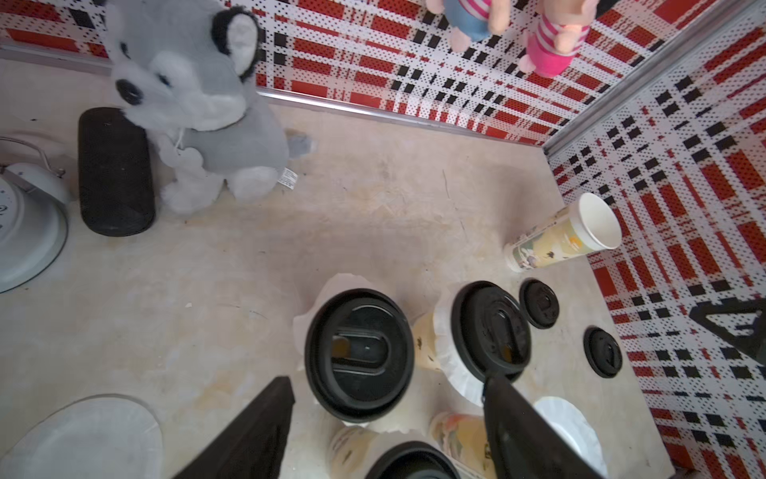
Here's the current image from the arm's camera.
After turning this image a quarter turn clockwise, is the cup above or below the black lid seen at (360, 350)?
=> Below
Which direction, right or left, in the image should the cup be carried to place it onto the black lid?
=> Left
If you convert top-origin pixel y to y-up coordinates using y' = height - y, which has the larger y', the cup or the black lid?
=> The cup
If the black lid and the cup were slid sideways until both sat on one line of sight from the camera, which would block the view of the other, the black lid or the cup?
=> The black lid
